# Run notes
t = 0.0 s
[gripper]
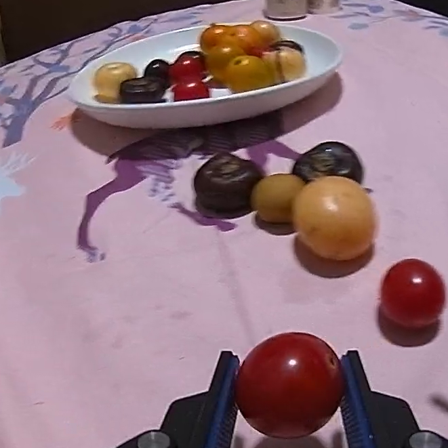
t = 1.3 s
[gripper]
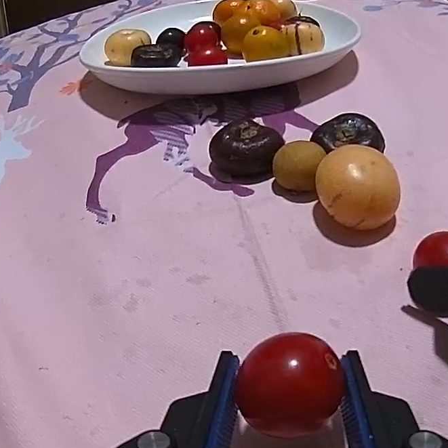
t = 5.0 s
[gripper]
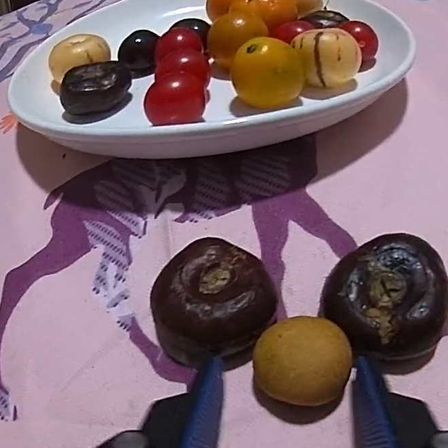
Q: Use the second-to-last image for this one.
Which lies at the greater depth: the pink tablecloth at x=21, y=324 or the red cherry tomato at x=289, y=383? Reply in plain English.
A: The farther one is the pink tablecloth.
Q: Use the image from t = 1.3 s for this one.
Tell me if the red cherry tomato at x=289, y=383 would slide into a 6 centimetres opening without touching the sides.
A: Yes
